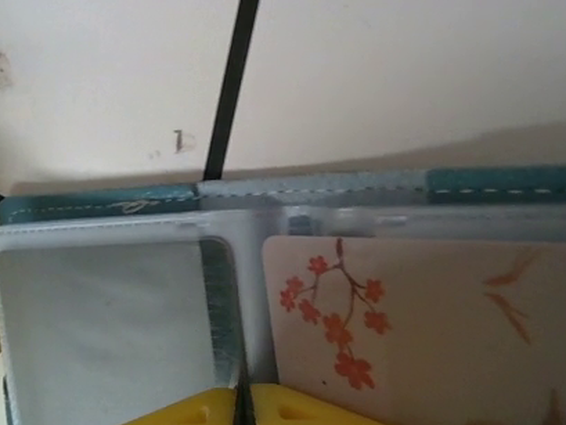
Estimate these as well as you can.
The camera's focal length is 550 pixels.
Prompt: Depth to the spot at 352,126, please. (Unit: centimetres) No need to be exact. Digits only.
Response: 9

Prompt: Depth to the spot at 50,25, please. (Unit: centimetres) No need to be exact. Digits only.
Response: 11

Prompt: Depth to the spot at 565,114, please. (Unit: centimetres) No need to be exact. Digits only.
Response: 7

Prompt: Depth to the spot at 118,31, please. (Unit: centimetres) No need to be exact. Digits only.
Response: 10

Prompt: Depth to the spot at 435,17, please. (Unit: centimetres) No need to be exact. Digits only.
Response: 8

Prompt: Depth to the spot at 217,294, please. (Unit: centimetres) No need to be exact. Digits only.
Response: 11

